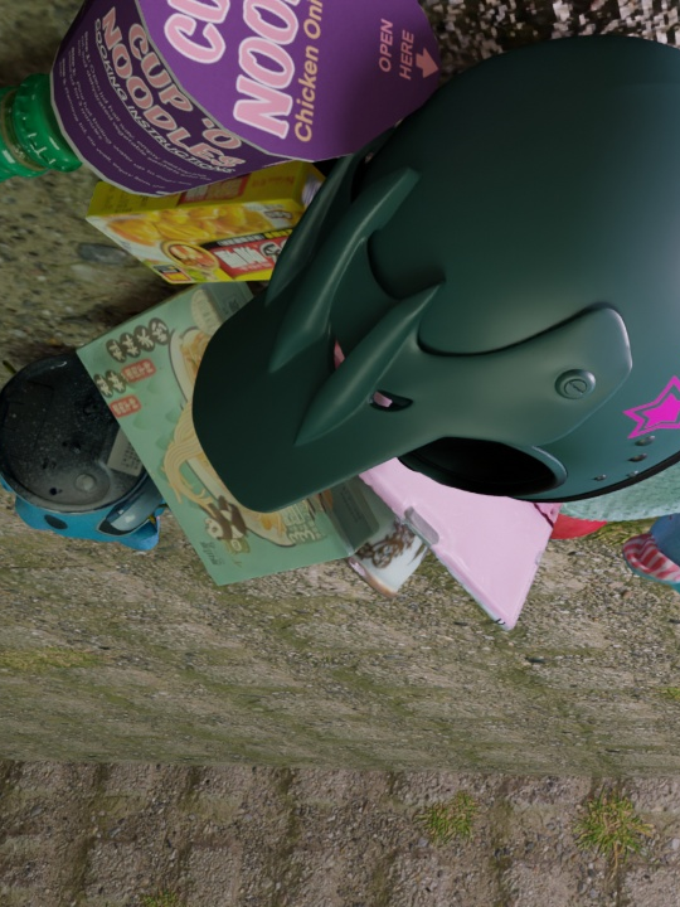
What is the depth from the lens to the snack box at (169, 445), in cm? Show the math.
Edges: (153, 306), (312, 564)
Actual size across the view: about 20.0 cm
Size in the image = sqrt((312 - 153)^2 + (564 - 306)^2) = 303 px
Focal length: about 1160 px
Distance from the camera = focal length * actual size / size in the image = 1160 * 20.0 / 303 = 76.6 cm
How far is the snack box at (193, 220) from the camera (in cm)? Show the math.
Edges: (85, 219), (314, 195)
Actual size across the view: about 12.4 cm
Size in the image = sqrt((314 - 85)^2 + (219 - 195)^2) = 230 px
Distance from the camera = focal length * actual size / size in the image = 1160 * 12.4 / 230 = 62.5 cm
